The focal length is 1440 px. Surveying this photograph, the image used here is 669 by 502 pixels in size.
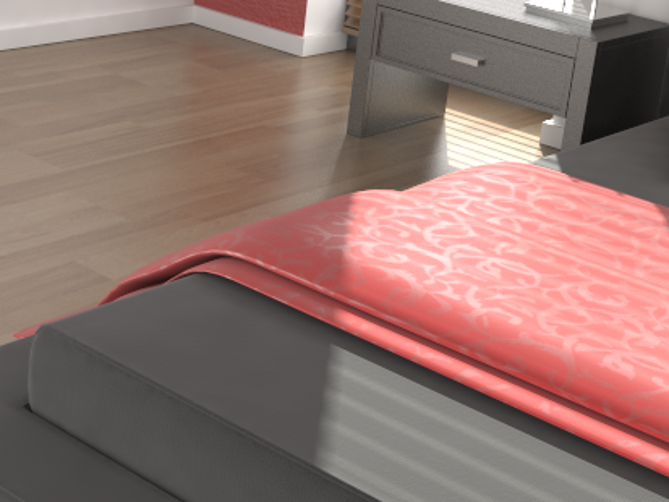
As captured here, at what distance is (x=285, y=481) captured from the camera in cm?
165

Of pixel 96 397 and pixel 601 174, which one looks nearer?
pixel 96 397

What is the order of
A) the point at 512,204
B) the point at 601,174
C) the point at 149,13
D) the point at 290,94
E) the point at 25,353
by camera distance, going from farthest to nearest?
1. the point at 149,13
2. the point at 290,94
3. the point at 601,174
4. the point at 512,204
5. the point at 25,353

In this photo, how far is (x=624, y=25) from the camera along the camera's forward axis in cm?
357

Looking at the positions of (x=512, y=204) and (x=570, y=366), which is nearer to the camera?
(x=570, y=366)

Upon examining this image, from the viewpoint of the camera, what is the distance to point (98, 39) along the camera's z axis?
454 cm

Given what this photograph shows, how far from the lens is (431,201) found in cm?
237

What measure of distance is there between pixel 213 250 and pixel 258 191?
4.09ft

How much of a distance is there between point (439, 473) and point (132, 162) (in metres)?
1.97

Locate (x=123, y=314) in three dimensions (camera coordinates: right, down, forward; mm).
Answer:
(-283, 85, 1943)

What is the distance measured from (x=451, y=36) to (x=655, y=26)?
1.69ft

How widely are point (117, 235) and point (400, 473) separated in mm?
1510

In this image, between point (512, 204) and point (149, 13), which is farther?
point (149, 13)

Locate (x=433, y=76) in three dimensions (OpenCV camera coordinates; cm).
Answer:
(25, -45, 367)

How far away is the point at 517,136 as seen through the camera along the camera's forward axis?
405 cm

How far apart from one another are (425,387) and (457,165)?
6.37 feet

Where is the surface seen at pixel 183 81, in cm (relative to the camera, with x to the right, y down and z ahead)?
(-44, -50, 419)

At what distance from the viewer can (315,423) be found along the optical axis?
1726 millimetres

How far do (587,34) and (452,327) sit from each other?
1677mm

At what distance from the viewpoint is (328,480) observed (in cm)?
162

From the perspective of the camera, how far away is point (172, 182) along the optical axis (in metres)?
3.37

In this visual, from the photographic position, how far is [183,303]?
2.00m

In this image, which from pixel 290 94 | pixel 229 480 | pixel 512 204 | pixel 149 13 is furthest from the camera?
pixel 149 13
